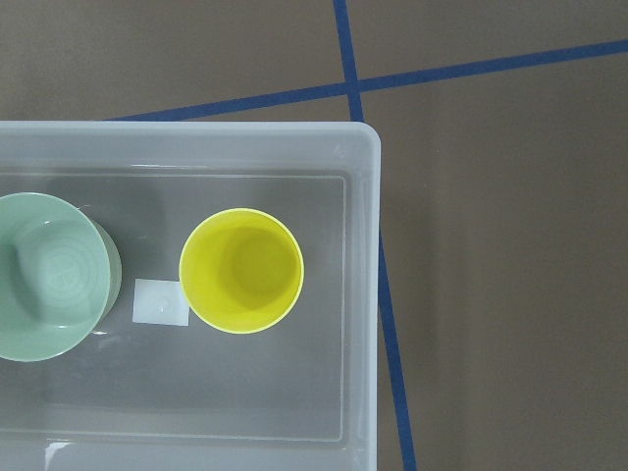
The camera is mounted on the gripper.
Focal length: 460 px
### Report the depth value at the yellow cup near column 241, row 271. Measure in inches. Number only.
14.0

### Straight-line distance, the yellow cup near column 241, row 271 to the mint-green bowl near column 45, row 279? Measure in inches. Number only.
6.3

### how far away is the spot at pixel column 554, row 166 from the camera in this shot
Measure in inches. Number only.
14.0

